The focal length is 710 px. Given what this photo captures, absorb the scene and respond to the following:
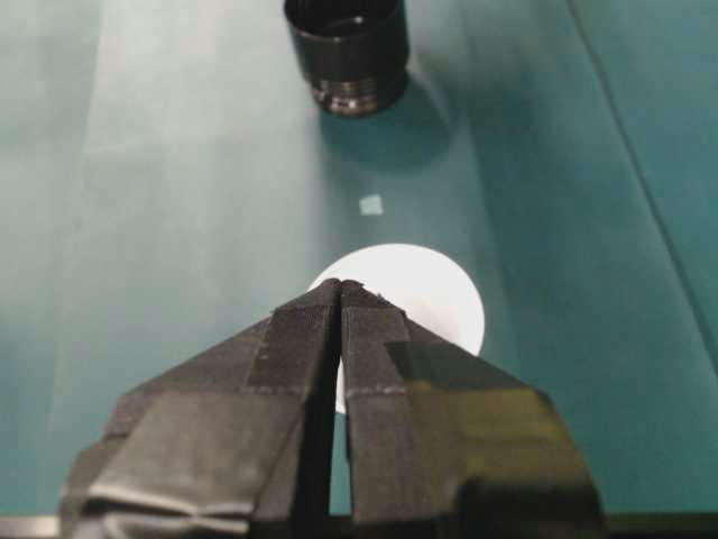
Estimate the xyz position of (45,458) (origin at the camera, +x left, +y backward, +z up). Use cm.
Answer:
(16.4, -34.9, -7.8)

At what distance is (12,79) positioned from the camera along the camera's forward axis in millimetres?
513

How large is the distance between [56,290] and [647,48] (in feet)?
1.270

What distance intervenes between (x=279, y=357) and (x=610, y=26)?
0.442 m

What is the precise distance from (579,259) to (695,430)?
4.02 inches

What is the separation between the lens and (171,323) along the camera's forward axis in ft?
1.246

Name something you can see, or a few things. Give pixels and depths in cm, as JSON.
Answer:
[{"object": "holder", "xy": [346, 51], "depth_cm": 38.6}, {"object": "cup", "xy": [449, 304], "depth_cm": 34.6}]

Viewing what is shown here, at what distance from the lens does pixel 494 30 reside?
1.519 ft

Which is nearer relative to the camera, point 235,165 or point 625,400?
point 625,400

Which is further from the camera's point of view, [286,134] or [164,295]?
[286,134]

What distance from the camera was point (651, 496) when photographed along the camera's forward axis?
11.73 inches

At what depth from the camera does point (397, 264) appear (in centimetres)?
37.1

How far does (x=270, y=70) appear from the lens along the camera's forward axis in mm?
476

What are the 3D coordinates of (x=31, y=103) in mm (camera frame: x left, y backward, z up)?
(243, -495, 142)

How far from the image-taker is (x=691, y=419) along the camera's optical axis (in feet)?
1.025

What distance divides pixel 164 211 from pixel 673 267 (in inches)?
11.37

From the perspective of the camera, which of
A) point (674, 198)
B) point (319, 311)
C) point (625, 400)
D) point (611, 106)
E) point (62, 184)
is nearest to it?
point (319, 311)

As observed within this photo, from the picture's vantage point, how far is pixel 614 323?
34.2cm
